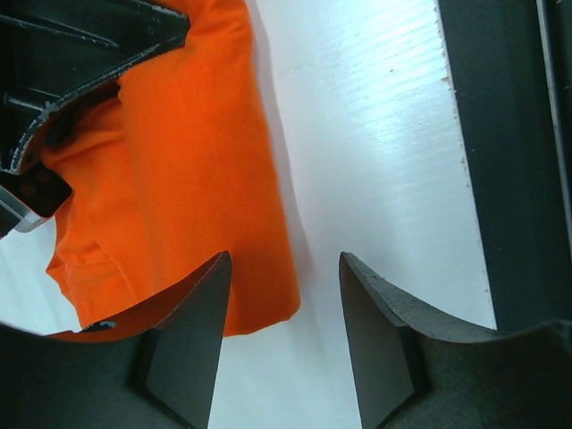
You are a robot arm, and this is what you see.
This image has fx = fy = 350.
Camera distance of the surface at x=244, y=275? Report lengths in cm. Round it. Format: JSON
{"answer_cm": 18}
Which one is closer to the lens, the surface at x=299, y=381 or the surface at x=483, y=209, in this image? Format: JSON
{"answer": "surface at x=483, y=209"}
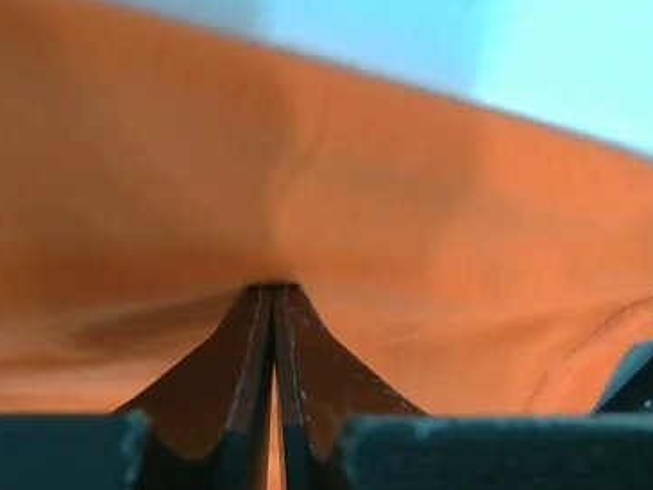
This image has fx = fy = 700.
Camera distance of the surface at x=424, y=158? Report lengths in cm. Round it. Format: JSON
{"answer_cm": 12}
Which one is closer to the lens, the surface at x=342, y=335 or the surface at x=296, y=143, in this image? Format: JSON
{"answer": "surface at x=296, y=143"}
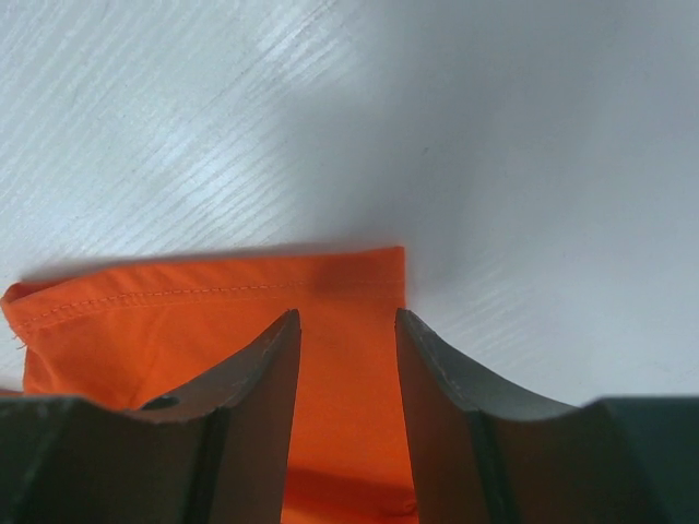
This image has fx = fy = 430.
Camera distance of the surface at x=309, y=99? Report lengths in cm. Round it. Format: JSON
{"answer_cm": 12}
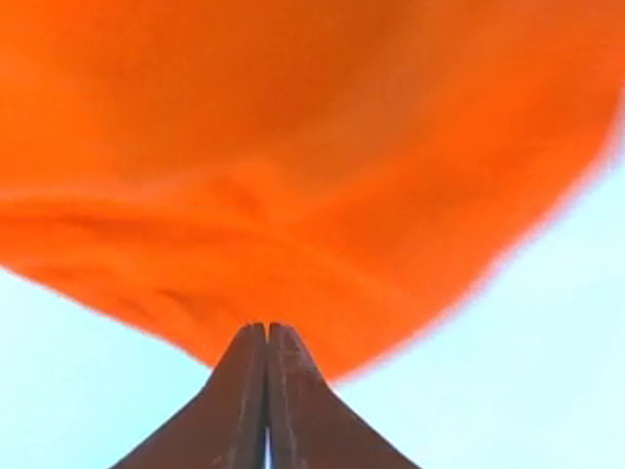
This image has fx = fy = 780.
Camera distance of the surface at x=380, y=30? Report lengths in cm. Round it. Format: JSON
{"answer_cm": 19}
